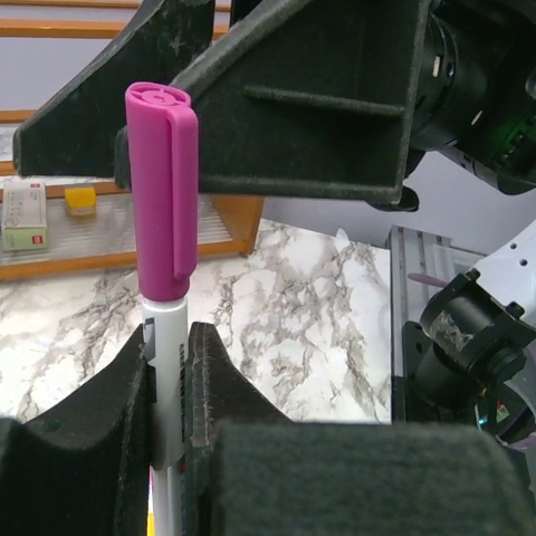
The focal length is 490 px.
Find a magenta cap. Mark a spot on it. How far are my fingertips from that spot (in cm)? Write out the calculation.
Where the fingertips would meet: at (175, 334), depth: about 14.9 cm
Magenta cap: at (160, 114), depth: about 8.2 cm
Forward = object depth - fingertip depth = 8.2 - 14.9 = -6.7 cm
Right of the fingertips: about 0.1 cm
Down from the fingertips: about -4.6 cm
Straight-line distance = sqrt(forward^2 + right^2 + down^2) = sqrt((-6.7)^2 + 0.1^2 + (-4.6)^2) = 8.1 cm
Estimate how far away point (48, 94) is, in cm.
79.8
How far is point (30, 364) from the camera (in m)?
0.499
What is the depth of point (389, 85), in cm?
12.8
